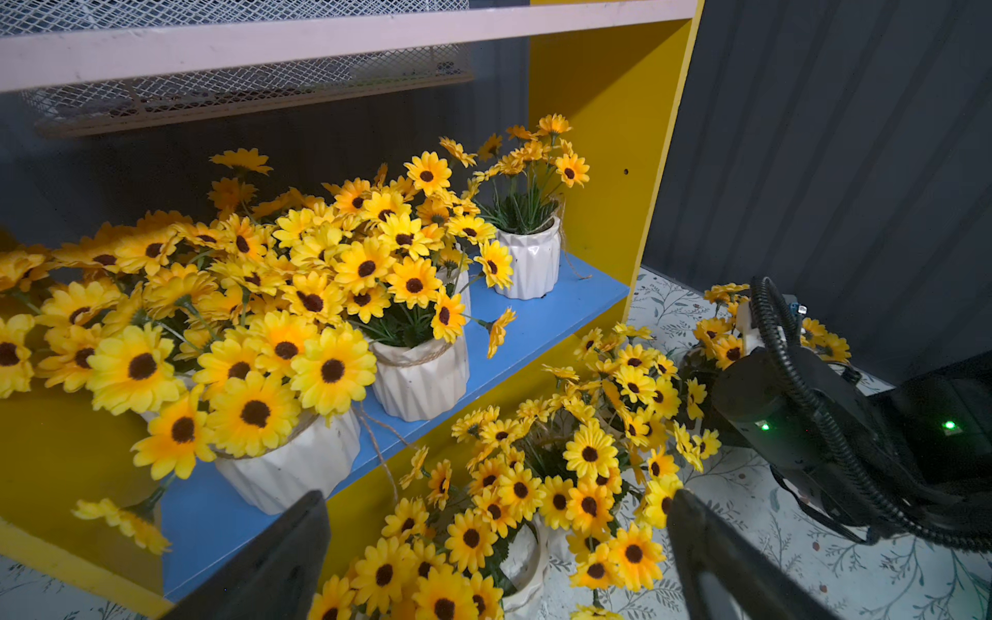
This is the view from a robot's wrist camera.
**Given that the blue board at (208, 520) won't move, must the white ribbed sunflower pot at (421, 375) go left or right to reach it?
A. right
B. left**
B

**Along the gripper's pointing axis, does a displacement of 20 centimeters bring the fingertips beyond the plane level with the white ribbed sunflower pot at (421, 375)?
A. No
B. Yes**
B

